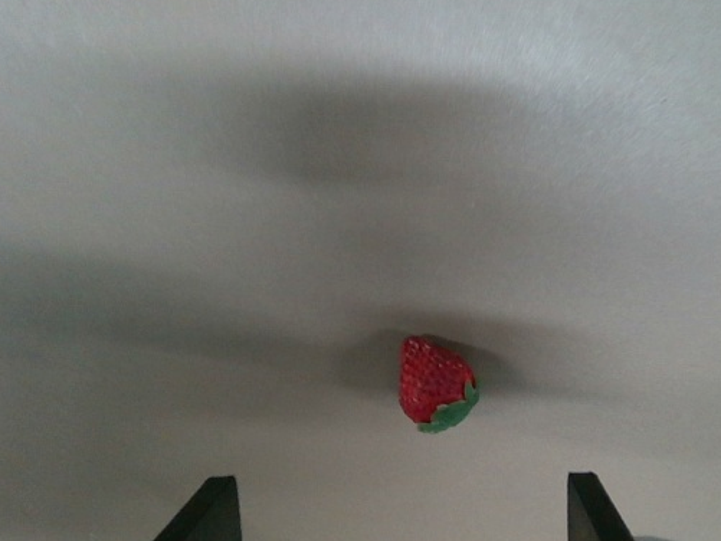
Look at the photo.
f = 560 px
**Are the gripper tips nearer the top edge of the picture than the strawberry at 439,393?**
no

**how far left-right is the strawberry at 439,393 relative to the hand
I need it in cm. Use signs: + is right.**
1.1

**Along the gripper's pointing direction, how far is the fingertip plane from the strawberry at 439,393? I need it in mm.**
49

